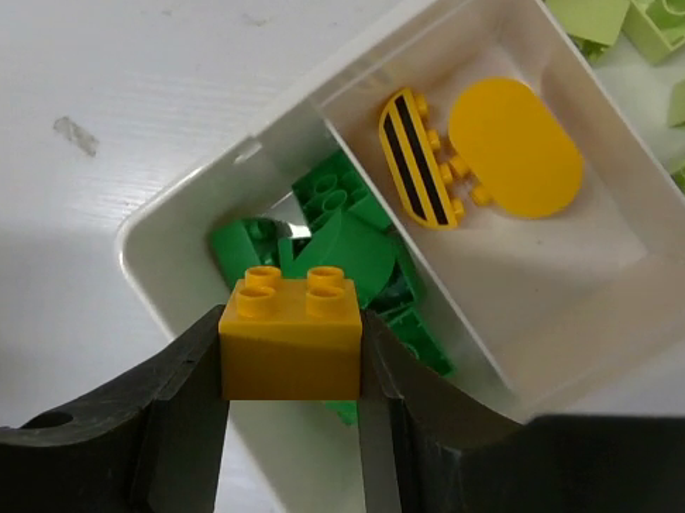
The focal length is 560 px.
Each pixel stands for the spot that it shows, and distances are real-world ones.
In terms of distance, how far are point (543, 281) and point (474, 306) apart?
3.4cm

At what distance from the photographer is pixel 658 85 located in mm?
252

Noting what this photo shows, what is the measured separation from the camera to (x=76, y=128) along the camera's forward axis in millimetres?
295

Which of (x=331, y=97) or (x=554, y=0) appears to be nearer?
(x=331, y=97)

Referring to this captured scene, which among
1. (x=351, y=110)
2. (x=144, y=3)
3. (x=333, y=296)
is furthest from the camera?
(x=144, y=3)

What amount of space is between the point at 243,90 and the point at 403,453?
0.825 ft

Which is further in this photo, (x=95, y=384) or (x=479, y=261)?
(x=95, y=384)

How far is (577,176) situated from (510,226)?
0.044 meters

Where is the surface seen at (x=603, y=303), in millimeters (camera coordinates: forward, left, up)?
(242, -112, -20)

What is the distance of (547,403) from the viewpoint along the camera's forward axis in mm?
189

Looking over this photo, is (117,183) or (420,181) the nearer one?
(420,181)

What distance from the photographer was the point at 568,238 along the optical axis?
261mm

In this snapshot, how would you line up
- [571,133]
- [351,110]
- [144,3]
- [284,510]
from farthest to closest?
[144,3] → [571,133] → [351,110] → [284,510]

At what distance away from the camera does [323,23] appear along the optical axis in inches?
10.82

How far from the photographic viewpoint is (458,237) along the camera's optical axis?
26.8 cm

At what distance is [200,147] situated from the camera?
0.286 m

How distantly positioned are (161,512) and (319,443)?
6.62 inches

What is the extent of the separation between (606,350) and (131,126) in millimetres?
248

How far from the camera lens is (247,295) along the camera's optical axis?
0.432 feet

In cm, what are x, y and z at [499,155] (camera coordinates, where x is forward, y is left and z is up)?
(23.0, -6.4, 4.2)

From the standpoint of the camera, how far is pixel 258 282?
0.452 feet

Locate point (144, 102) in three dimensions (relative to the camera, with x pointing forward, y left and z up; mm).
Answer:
(289, 106, 83)

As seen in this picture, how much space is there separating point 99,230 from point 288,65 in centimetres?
13.6
